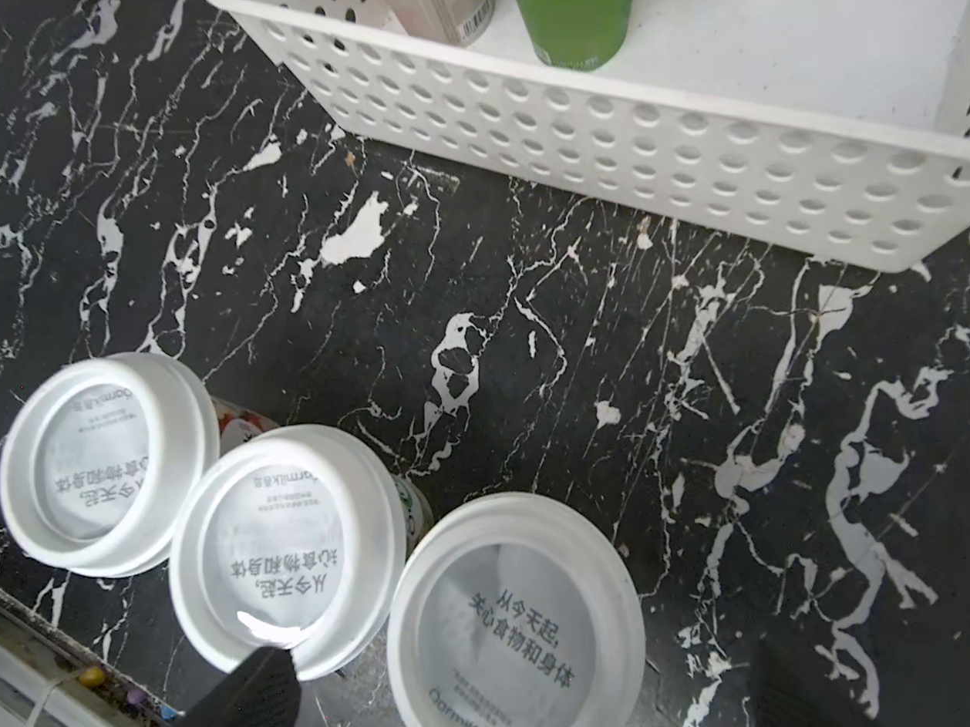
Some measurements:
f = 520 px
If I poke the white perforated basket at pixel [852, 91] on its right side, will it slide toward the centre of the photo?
yes
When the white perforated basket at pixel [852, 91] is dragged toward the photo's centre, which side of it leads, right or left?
left
